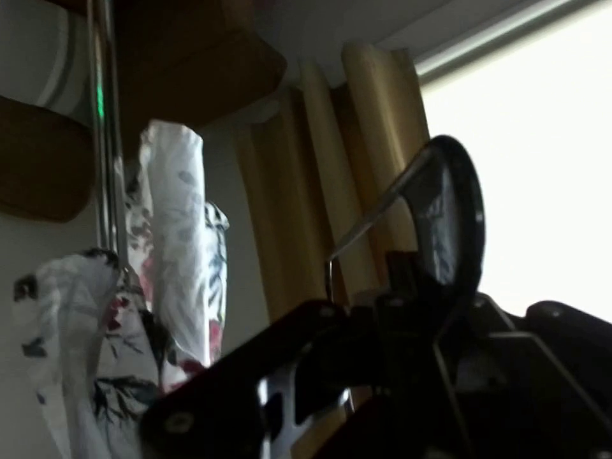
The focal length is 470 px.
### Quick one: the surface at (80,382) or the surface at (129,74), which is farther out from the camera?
The surface at (129,74) is further away.

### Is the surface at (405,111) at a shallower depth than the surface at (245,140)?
yep

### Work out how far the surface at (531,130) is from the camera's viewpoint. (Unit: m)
Approximately 1.23 meters.

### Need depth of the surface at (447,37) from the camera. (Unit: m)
1.35 meters or so.

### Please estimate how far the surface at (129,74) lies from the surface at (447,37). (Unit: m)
That's roughly 0.91 meters.

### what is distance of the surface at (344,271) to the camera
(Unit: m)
Roughly 1.08 meters.

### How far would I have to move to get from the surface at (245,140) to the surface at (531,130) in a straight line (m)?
Estimated: 0.81 meters.

